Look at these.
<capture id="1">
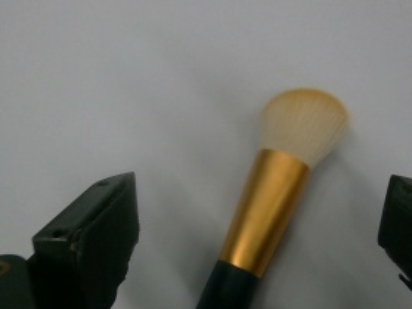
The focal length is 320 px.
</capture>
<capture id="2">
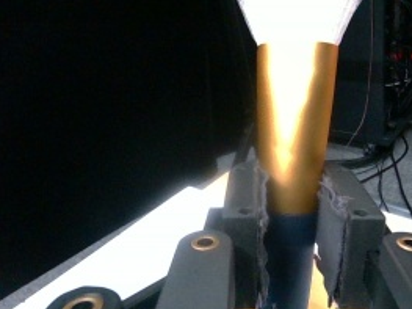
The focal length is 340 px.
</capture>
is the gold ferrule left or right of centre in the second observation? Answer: right
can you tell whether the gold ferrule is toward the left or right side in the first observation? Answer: right
